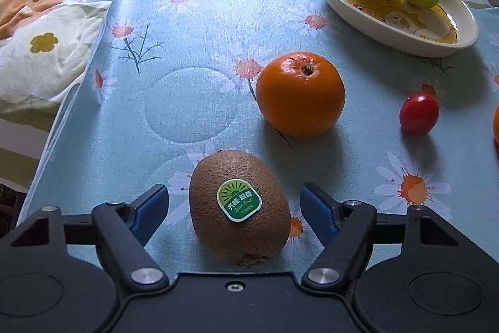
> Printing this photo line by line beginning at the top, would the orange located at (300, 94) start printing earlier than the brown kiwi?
yes
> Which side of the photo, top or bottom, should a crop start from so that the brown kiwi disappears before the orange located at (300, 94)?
bottom
